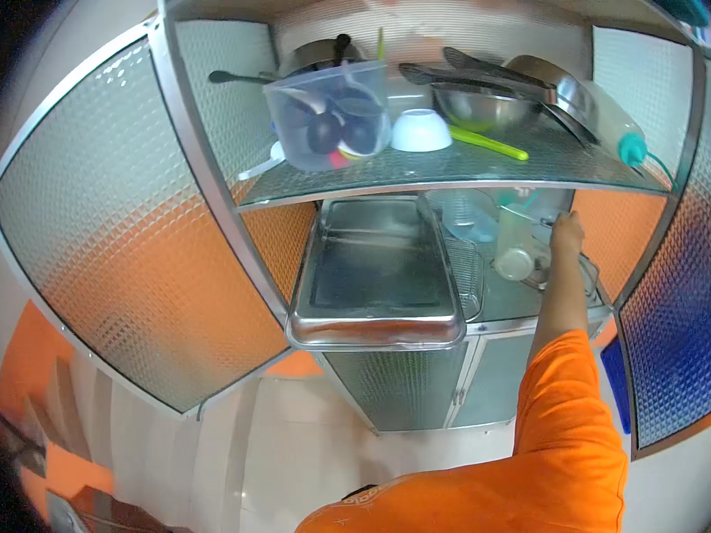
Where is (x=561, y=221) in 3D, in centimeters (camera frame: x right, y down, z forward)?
(40.0, -9.2, 41.5)

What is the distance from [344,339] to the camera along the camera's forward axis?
393mm

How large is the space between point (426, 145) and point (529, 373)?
1.097 feet

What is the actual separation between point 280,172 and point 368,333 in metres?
0.272

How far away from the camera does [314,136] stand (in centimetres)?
32.0

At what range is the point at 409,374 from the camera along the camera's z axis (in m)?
1.032

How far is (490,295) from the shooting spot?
0.510 metres

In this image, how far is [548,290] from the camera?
13.98 inches

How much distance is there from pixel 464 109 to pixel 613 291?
2.349 ft

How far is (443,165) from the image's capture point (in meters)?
0.302

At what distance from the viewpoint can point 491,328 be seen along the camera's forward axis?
0.458 meters

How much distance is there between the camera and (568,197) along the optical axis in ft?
1.828

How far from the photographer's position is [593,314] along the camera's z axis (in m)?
0.420

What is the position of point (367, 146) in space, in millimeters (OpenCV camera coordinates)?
(14, -155, 327)

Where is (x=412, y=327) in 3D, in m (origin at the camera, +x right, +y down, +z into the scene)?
(0.080, 0.087, 0.376)
